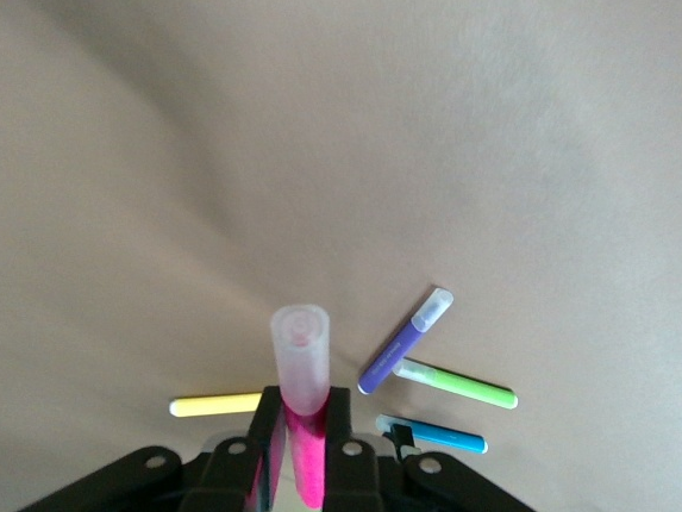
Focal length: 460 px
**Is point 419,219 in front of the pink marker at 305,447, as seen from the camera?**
nope

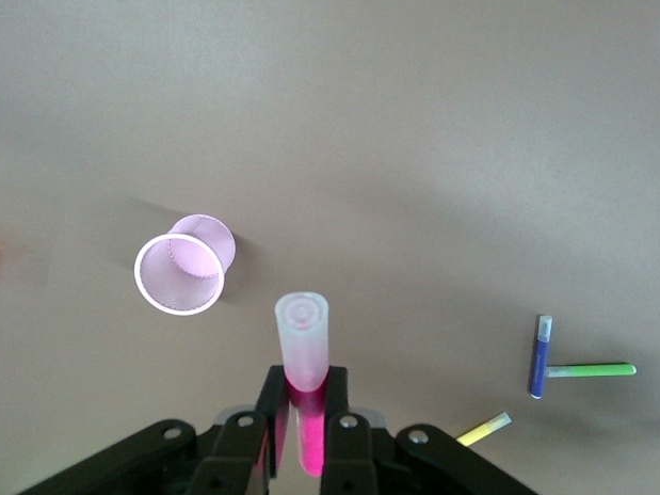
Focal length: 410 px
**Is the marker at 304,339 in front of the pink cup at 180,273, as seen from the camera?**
yep

